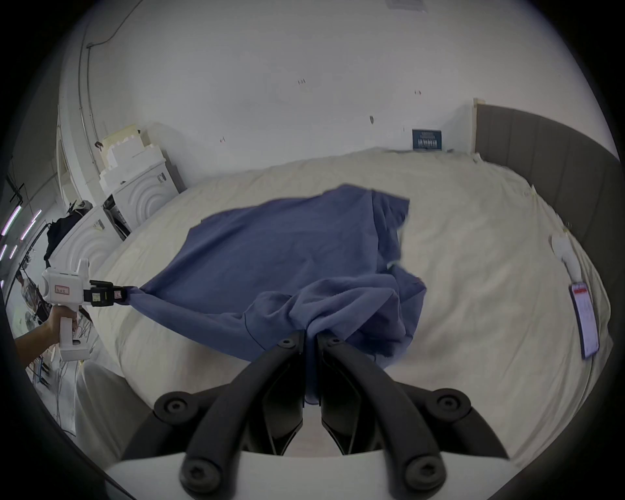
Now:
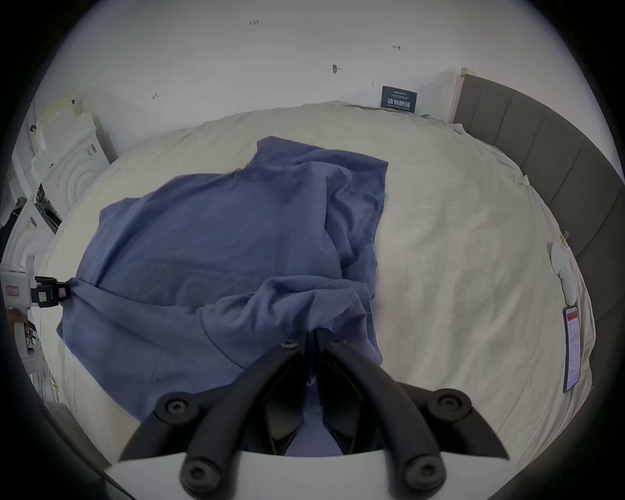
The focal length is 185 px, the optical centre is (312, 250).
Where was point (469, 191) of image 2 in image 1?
[472, 208]
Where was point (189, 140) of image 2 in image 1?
[263, 181]
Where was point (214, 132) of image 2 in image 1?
[284, 176]
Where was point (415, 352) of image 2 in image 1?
[426, 296]
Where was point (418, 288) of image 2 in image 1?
[427, 263]
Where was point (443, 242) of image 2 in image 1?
[446, 240]
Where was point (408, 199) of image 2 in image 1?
[424, 218]
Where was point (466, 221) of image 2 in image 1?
[465, 228]
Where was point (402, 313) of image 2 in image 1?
[417, 275]
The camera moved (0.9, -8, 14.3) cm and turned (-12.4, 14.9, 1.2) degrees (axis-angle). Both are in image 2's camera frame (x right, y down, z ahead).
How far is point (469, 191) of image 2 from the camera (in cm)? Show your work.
Same point in image 1: (472, 208)
Lens distortion: too large to triangulate
Depth ≈ 23.7 cm
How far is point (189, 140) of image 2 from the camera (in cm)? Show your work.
Same point in image 1: (263, 181)
Lens distortion: too large to triangulate
Depth ≈ 47.0 cm
